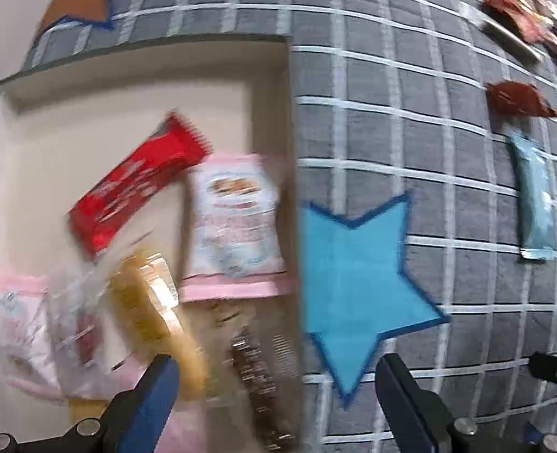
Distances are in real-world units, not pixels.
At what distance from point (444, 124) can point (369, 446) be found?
0.224m

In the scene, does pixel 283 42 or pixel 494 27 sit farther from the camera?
pixel 494 27

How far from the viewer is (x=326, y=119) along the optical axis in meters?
0.199

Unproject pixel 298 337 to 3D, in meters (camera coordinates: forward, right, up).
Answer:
(0.174, 0.011, -0.060)

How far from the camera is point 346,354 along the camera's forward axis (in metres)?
0.183

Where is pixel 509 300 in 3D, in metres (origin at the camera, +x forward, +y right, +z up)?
(0.194, 0.168, -0.047)

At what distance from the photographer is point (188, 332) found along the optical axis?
173mm

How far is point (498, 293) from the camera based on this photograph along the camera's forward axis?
7.65 inches

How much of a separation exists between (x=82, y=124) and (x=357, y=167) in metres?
0.181

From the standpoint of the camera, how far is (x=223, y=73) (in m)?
0.197

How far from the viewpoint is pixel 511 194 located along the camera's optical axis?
20.3cm

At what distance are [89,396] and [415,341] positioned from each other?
211mm

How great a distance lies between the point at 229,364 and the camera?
177 mm

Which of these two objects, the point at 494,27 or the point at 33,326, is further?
the point at 494,27

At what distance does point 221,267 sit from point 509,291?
7.88 inches

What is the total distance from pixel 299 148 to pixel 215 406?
0.523ft

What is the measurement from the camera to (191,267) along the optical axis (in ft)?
0.593

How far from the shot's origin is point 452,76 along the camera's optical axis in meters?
0.211

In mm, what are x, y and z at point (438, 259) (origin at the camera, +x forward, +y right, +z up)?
(194, 101, -18)

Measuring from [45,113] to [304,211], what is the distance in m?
0.198
